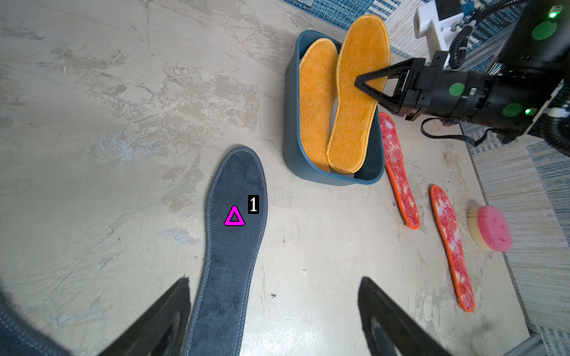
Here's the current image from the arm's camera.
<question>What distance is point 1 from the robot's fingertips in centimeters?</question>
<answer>17.1 cm</answer>
